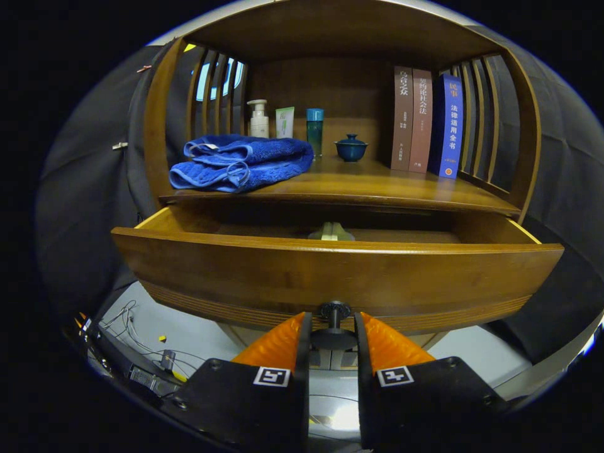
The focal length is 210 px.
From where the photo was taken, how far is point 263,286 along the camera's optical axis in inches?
5.73

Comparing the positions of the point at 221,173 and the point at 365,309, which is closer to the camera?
the point at 365,309

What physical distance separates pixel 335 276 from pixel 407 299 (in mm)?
61

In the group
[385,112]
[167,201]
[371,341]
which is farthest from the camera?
[385,112]

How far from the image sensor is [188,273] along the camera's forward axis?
15.7 cm

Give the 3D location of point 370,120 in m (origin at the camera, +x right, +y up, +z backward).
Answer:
(0.163, 0.320, -0.448)

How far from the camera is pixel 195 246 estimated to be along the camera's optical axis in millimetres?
140

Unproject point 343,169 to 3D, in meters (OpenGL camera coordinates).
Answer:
(0.069, 0.115, -0.344)

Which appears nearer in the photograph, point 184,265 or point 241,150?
point 184,265

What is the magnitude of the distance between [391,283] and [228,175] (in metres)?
0.19

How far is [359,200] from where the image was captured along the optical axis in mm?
211

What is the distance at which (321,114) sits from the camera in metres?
0.39

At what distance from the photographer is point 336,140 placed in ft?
1.62

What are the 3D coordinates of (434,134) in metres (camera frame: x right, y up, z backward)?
(0.251, 0.216, -0.307)

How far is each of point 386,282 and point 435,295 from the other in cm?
4.7

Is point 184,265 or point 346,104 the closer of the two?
point 184,265

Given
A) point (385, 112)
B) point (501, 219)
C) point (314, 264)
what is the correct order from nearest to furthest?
point (314, 264) < point (501, 219) < point (385, 112)

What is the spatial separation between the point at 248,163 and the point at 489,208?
0.31 metres

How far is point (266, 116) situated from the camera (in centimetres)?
42.3

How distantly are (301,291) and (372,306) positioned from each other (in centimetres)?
5.5

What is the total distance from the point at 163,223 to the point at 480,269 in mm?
365

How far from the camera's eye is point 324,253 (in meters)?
0.12

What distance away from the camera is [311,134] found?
0.42 meters
